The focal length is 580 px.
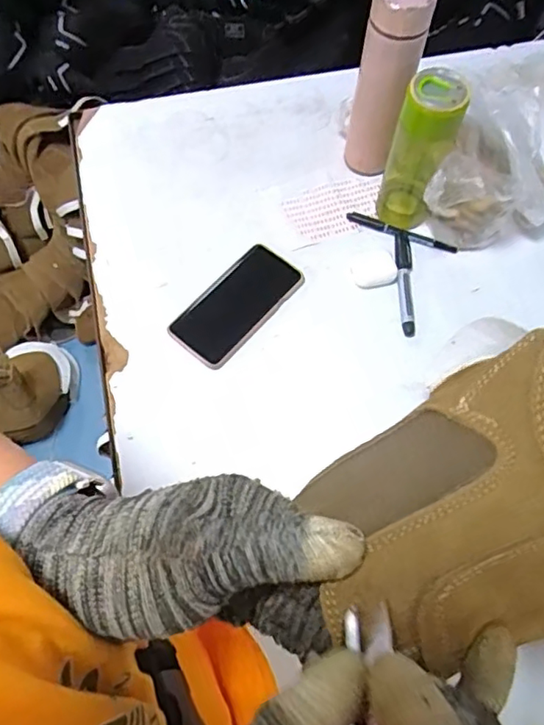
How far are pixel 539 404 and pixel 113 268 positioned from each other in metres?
0.60

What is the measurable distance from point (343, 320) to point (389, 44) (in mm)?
302

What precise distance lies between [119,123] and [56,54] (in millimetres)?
811

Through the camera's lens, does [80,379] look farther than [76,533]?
Yes

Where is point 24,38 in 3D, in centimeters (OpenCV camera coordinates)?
(-62.9, -82.3, 147.6)

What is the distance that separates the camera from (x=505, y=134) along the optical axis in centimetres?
68.2

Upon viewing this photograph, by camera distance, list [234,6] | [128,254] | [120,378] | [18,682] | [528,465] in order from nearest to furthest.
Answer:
1. [18,682]
2. [528,465]
3. [120,378]
4. [128,254]
5. [234,6]

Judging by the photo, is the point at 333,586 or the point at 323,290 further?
the point at 323,290

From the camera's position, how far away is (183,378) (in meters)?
0.65

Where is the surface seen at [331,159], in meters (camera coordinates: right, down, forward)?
(0.082, -0.281, 0.802)

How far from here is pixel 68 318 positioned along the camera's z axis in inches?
61.01

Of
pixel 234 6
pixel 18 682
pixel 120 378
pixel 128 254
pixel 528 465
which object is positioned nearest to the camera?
pixel 18 682

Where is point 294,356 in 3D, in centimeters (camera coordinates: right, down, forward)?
(2.6, -0.6, 68.0)

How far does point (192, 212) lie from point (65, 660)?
2.016 ft

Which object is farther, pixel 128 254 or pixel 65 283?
pixel 65 283

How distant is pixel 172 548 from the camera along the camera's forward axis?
0.21 m

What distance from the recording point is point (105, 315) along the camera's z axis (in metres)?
0.69

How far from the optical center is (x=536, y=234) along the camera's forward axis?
755 mm

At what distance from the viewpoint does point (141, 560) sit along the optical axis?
0.21 metres

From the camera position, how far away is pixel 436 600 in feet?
0.70

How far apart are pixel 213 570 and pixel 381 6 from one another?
1.976ft

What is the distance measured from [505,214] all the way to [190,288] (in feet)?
1.28

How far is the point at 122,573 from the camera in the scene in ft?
0.71
